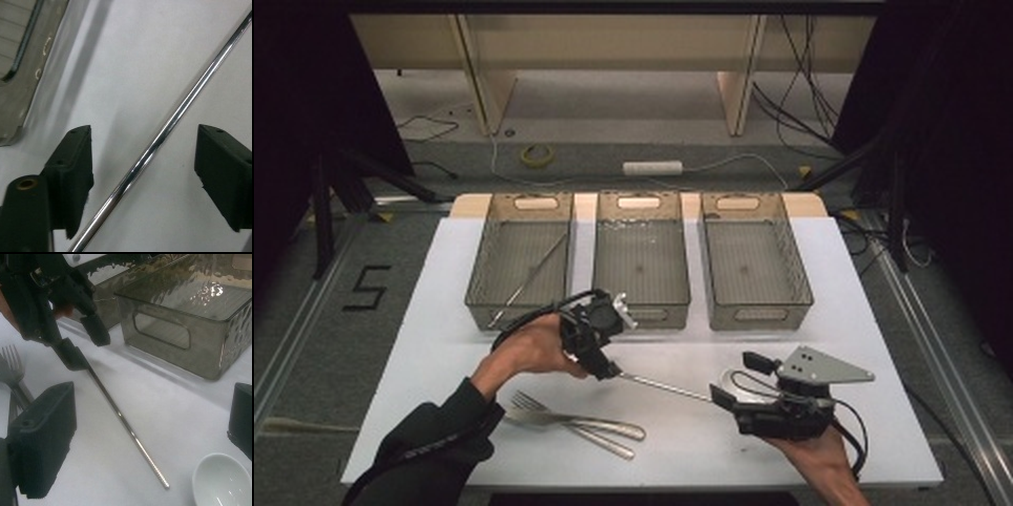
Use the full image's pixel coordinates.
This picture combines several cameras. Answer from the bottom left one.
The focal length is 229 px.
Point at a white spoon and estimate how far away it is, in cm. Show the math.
Pixel: (223, 483)
Endpoints: (192, 479), (251, 479)
Size in pixels = 251 - 192 = 59 px
True size ≈ 4.1 cm
Depth = focal length × true size / size in pixels = 229 × 4.1 / 59 = 15.9 cm
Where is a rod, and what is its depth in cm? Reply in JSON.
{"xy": [125, 422], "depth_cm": 23.1}
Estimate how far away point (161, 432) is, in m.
0.220
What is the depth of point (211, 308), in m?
0.380
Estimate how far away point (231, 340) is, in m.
0.234
